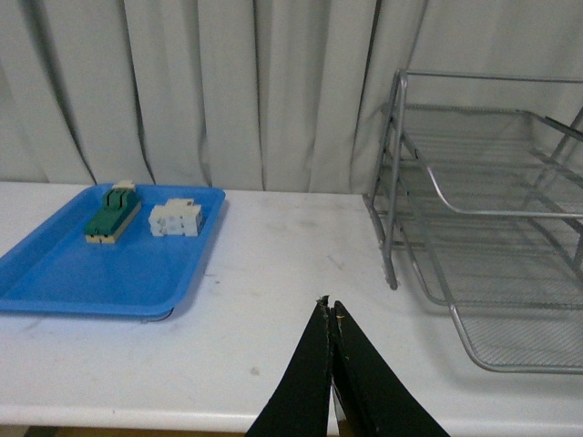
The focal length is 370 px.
**Confirm or deny: the white block seen at [176, 218] is wider than 60 mm. True or false?**
True.

**Check which of the green-topped beige block seen at [112, 210] and the flat blue tray is farther from the camera.**
The green-topped beige block.

